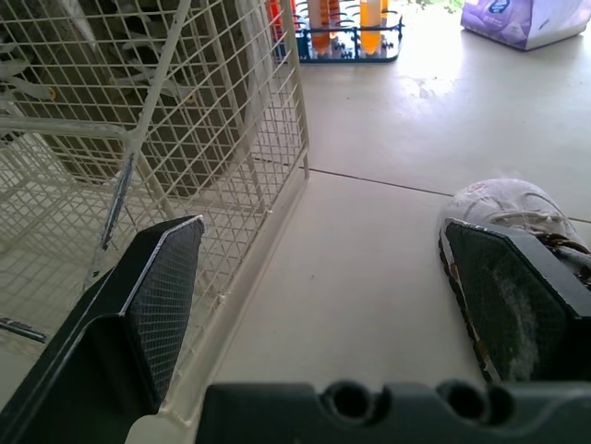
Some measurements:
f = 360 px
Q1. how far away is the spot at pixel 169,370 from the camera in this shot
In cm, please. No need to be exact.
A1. 7 centimetres

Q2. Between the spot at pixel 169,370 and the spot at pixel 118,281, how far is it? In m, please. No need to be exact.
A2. 0.02 metres

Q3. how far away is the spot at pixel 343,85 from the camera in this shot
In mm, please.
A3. 446 millimetres

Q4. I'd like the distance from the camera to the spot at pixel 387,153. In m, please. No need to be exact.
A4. 0.34 metres

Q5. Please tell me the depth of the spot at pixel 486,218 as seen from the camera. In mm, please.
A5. 211 millimetres

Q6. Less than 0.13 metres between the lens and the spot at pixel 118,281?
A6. Yes

